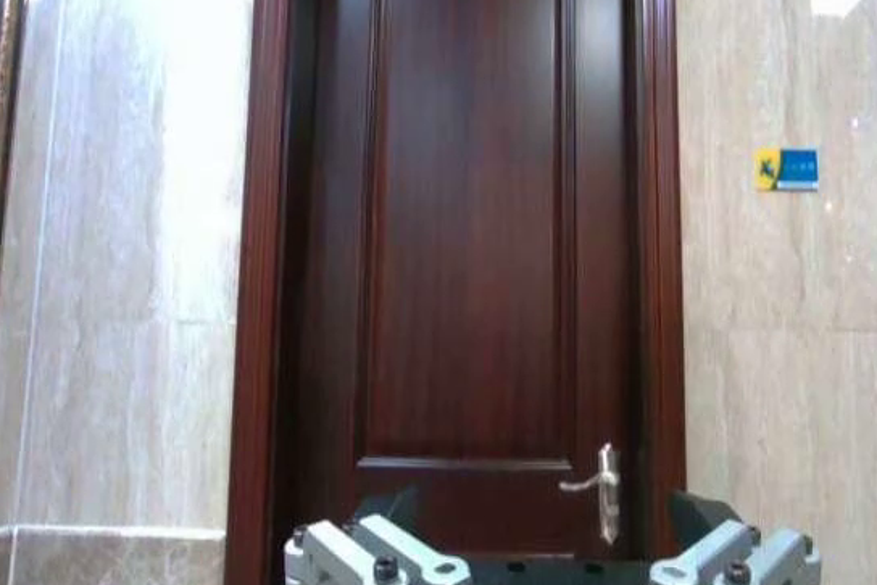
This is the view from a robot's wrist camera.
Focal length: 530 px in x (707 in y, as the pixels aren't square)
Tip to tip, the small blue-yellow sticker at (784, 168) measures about 11.9 cm.
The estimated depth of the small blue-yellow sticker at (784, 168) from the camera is 100.7 cm.
